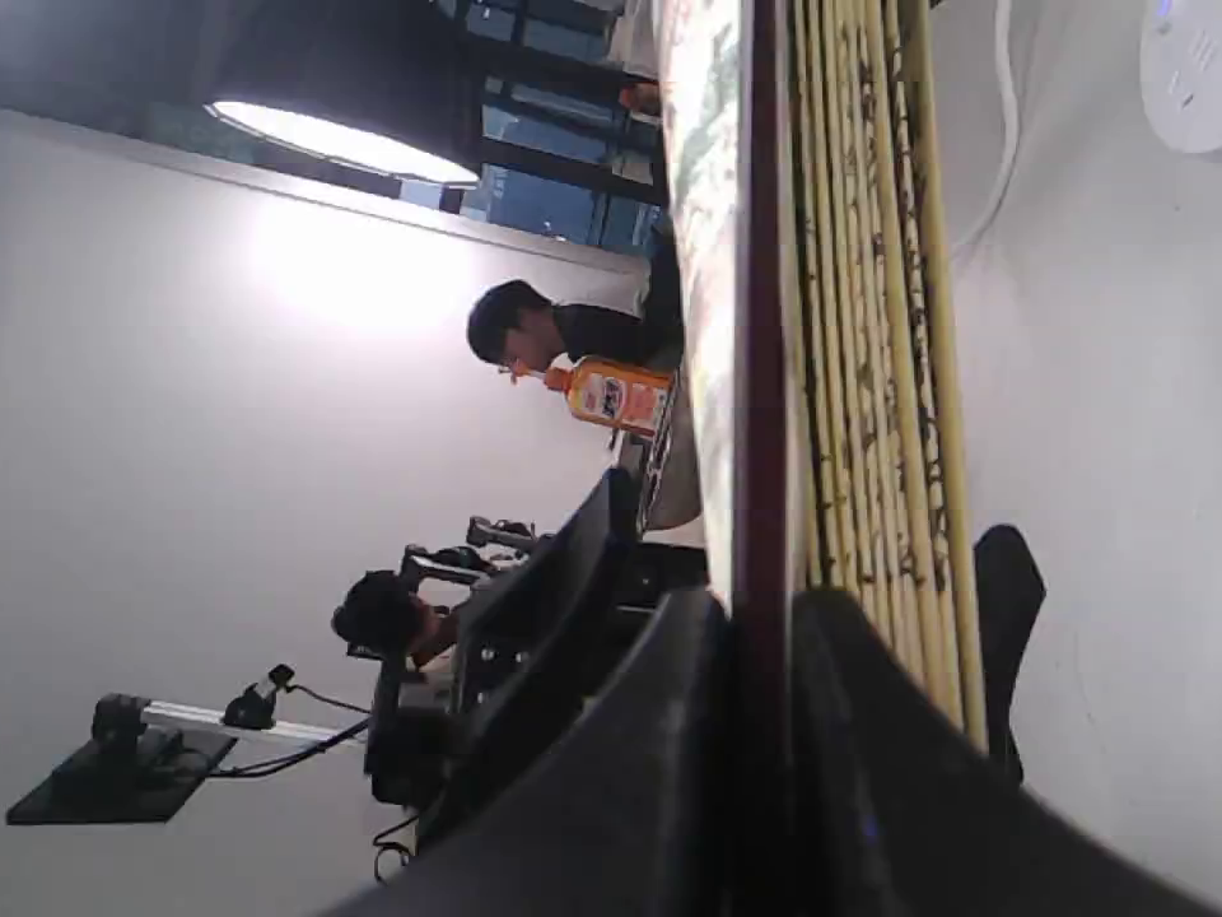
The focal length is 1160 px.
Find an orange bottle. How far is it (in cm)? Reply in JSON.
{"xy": [618, 392], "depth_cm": 185.5}
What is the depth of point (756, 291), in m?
0.13
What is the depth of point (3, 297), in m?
3.31
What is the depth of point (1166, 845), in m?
0.35
